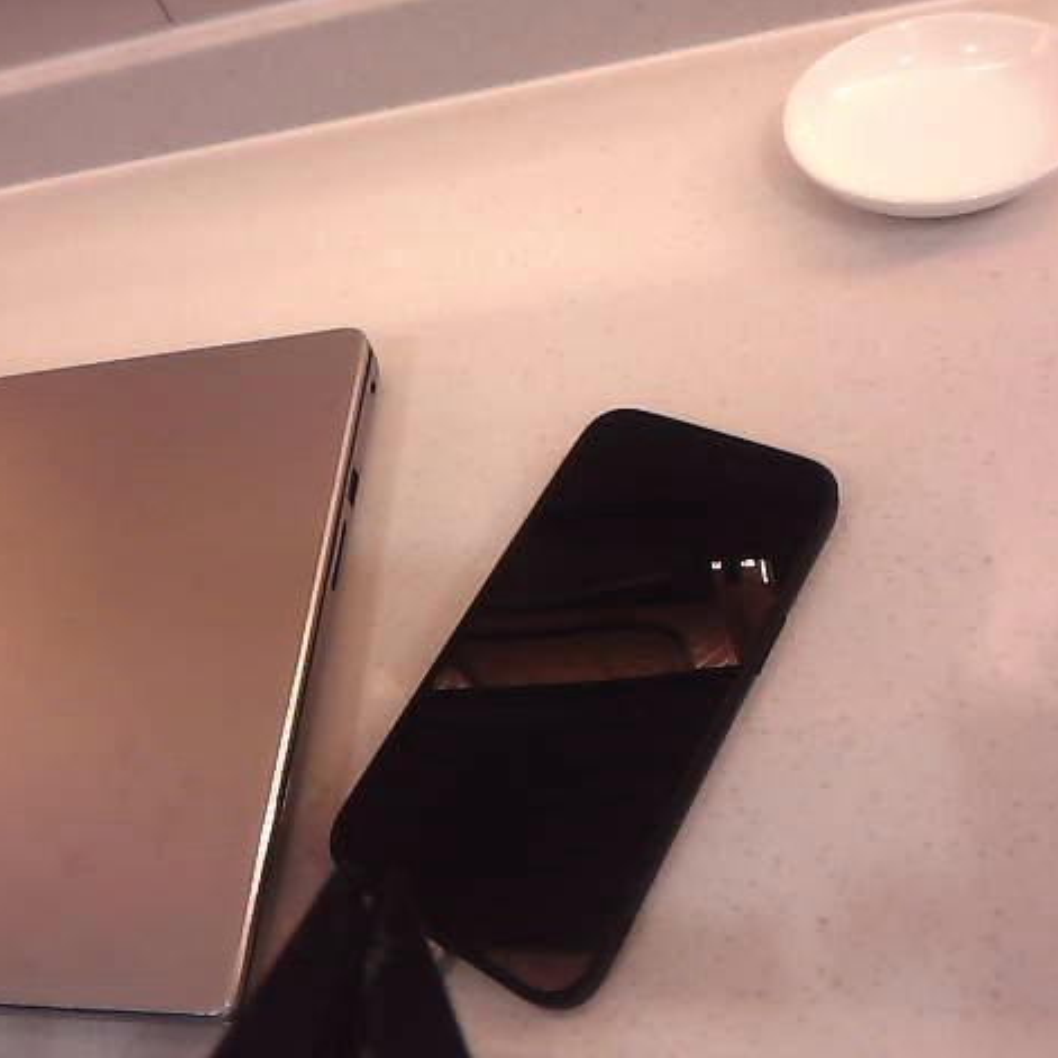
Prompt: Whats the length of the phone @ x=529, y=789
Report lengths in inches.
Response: 6.5

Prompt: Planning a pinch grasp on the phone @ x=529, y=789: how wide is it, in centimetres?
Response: 8.1

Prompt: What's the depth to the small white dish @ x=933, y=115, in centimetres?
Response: 36.8

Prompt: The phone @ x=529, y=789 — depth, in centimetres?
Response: 26.4

